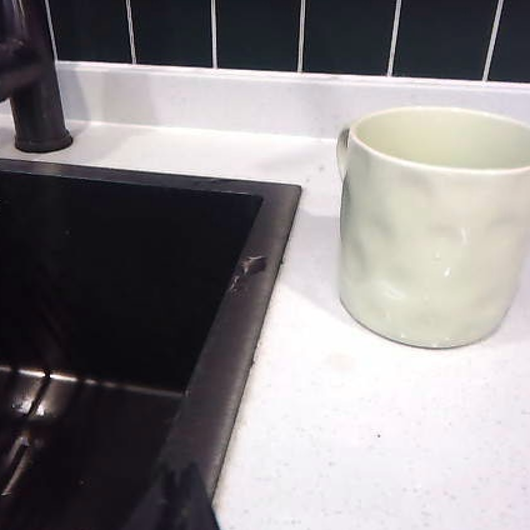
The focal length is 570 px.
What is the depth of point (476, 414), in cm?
24.0
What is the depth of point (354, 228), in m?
0.269
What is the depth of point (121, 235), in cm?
45.0
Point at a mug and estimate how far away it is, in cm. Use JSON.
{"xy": [446, 185], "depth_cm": 22.4}
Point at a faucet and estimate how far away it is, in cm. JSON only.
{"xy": [13, 68], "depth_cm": 44.2}
